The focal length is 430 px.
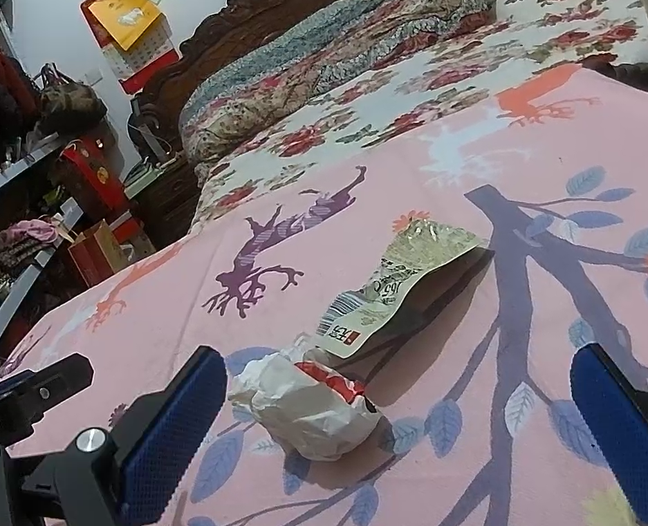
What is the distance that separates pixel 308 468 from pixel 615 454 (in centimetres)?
16.2

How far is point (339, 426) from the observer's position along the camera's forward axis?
0.180 meters

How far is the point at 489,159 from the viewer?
0.374m

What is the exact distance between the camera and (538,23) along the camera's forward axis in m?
1.039

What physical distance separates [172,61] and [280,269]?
7.506ft

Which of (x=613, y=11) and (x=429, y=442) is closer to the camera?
(x=429, y=442)

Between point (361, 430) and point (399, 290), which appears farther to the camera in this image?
point (399, 290)

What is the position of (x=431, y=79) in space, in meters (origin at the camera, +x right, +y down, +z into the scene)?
(0.269, -0.481, 1.016)

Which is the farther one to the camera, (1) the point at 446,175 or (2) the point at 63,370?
(1) the point at 446,175

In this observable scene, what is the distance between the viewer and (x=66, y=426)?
14.05 inches

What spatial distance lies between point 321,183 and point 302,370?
1.241 ft

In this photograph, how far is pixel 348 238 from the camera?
37.8 cm

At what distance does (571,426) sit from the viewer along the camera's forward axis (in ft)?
0.492

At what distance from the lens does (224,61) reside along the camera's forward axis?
2.187 metres

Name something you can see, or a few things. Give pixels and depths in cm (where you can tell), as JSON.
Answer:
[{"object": "flattened printed snack wrapper", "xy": [398, 280], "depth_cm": 24.4}, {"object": "crumpled white paper wad", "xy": [305, 404], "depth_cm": 18.3}, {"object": "pink cloth", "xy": [606, 484]}]

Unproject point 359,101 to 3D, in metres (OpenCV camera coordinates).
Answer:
(0.092, -0.453, 1.141)

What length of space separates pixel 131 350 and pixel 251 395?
0.281 meters

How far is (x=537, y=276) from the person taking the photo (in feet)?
0.745
